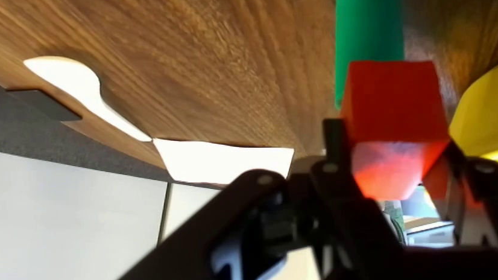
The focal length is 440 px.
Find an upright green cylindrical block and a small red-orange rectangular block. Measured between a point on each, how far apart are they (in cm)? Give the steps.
Upright green cylindrical block: at (368, 21), depth ≈ 17.8 cm
Small red-orange rectangular block: at (395, 104), depth ≈ 14.0 cm
Offset across the image ≈ 3.3 cm
Depth offset = 17.8 − 14.0 = 3.8 cm
Total distance = √(offset across the image² + depth offset²) = √(3.3² + 3.8²) = 5.0 cm
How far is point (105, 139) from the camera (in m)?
0.40
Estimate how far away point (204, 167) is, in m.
0.46
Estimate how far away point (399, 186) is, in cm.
15.9
